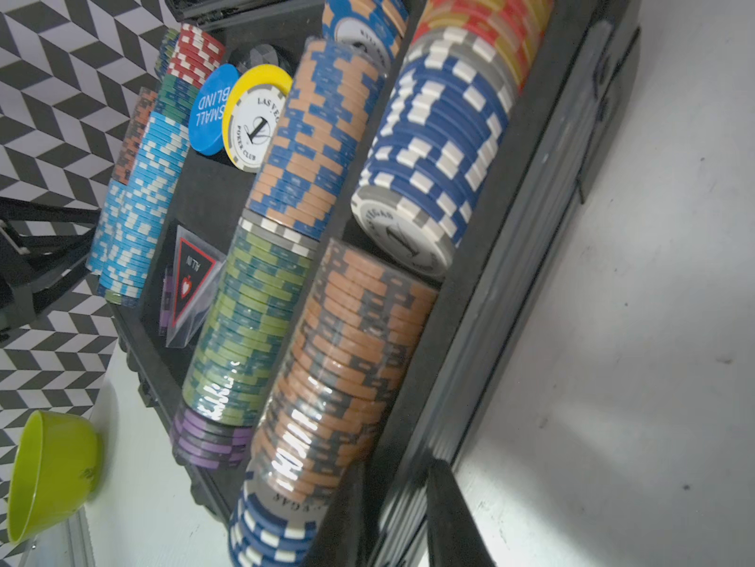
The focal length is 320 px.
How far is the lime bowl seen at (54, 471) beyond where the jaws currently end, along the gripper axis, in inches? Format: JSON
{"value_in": 5.4}
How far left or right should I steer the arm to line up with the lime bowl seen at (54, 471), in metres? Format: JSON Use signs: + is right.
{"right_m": -0.304}
